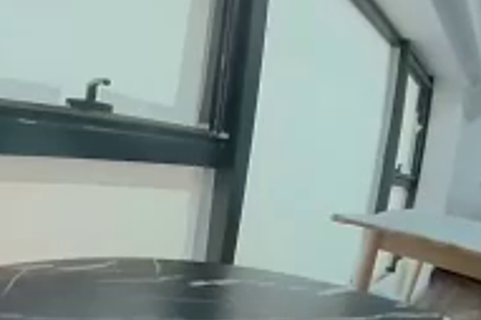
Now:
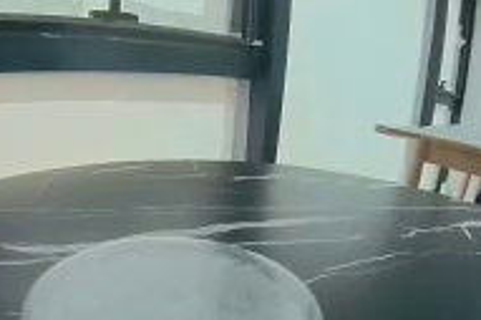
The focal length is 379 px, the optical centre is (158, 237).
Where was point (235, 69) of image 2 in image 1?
[202, 159]
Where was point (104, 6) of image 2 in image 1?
[81, 95]
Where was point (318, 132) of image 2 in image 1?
[278, 217]
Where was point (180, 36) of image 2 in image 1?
[150, 127]
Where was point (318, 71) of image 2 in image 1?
[280, 160]
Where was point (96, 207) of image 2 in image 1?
[60, 317]
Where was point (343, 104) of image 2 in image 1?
[303, 190]
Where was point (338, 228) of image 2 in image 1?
out of view
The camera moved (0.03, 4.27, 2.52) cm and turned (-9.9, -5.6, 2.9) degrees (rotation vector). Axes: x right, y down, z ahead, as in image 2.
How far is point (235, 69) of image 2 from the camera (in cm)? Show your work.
In image 1: (202, 159)
Lens distortion: too large to triangulate
Depth by eye ≈ 92.2 cm
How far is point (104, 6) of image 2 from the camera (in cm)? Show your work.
In image 1: (81, 95)
Lens distortion: too large to triangulate
Depth by eye ≈ 72.7 cm
